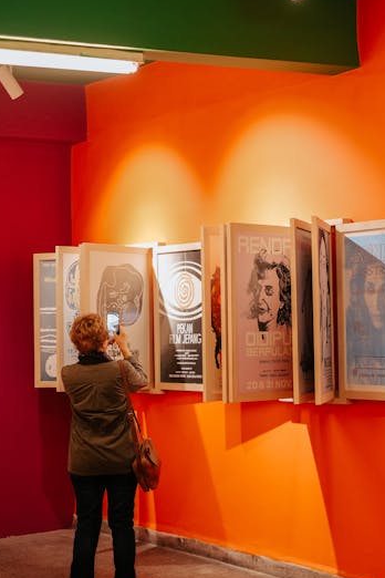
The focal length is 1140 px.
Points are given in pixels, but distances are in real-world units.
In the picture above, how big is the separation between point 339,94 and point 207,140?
54.8 inches

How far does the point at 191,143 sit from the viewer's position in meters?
8.13

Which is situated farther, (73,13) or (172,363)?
(172,363)

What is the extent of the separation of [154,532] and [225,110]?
315 cm

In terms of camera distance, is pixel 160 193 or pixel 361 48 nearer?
pixel 361 48

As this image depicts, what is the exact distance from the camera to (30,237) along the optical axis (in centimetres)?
919

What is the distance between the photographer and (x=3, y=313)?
902cm

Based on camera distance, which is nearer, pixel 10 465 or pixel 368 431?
pixel 368 431

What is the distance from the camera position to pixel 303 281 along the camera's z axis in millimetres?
6390

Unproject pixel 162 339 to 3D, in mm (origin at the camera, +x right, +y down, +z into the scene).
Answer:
(-219, 363, 8238)

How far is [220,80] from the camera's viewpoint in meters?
7.84

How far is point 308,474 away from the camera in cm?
706

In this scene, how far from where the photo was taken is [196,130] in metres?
8.08

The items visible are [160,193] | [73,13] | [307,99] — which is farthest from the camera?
[160,193]

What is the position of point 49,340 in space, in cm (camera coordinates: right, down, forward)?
(-111, 40, 887)

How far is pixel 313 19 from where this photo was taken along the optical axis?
656cm

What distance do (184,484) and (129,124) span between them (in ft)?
9.12

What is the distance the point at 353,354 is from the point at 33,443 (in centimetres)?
346

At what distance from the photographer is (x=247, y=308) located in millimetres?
6469

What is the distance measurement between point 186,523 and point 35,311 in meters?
2.03

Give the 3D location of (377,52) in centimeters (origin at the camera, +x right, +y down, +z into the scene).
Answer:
(108, -138, 656)

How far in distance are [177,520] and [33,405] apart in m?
1.60

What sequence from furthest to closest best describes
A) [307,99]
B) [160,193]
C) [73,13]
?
[160,193], [307,99], [73,13]
